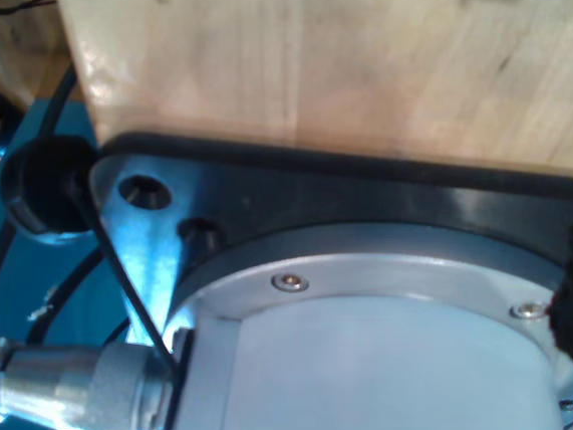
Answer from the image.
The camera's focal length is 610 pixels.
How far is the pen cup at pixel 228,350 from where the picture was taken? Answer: There isn't a pen cup in this view.
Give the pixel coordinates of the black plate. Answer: 373,188
